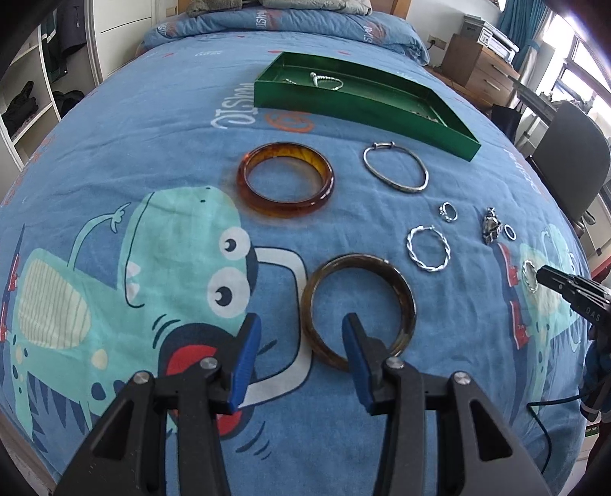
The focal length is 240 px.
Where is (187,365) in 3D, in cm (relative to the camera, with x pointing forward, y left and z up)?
(11.4, 6.7, -6.3)

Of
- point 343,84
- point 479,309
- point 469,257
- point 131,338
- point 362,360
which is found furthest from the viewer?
point 343,84

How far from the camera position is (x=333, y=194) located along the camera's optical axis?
0.18m

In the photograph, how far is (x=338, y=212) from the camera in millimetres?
172

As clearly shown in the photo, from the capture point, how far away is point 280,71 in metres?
0.31

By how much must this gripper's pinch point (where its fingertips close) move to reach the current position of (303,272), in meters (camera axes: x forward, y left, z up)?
(0.018, -0.001, 0.025)

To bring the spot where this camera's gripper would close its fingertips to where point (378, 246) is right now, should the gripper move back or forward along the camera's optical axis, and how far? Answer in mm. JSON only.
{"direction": "forward", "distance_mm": 33}

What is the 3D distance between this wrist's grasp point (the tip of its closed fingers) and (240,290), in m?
0.04

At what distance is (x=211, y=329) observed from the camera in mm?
126

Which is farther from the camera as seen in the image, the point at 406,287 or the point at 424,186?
the point at 424,186

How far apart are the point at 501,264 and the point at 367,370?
0.20 metres

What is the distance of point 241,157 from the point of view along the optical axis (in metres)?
0.19

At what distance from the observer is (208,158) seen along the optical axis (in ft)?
0.60

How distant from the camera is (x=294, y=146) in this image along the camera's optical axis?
186 millimetres

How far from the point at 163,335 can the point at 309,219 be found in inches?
4.95

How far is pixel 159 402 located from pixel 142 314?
81 mm

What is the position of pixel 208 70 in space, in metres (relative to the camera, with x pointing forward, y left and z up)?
(0.314, 0.180, 0.355)

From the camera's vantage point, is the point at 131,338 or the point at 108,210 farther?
the point at 108,210

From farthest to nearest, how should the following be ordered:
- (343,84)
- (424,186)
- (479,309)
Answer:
(343,84), (424,186), (479,309)

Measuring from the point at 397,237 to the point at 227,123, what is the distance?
0.654ft

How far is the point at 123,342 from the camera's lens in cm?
11.2

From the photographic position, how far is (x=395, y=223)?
0.17m

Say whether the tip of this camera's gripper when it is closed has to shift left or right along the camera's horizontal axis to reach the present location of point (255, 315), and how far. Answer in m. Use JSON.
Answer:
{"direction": "left", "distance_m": 0.024}

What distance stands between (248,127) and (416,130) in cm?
19.6

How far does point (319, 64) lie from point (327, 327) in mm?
445

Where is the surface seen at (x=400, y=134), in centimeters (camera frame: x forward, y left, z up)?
(24.0, -11.9, 15.0)

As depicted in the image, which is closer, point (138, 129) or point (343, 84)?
point (138, 129)
